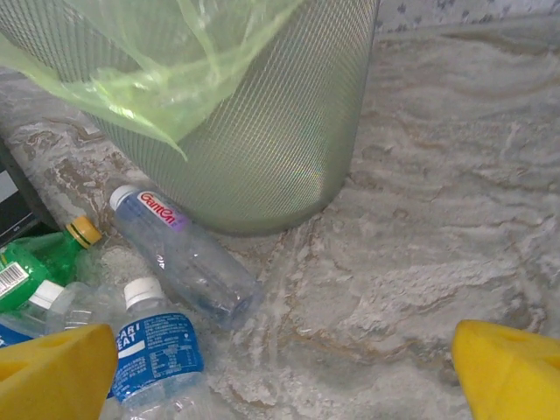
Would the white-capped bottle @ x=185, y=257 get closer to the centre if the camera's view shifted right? no
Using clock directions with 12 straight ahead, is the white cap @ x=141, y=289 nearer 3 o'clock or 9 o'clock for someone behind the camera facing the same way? 9 o'clock
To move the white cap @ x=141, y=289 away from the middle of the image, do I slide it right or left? left
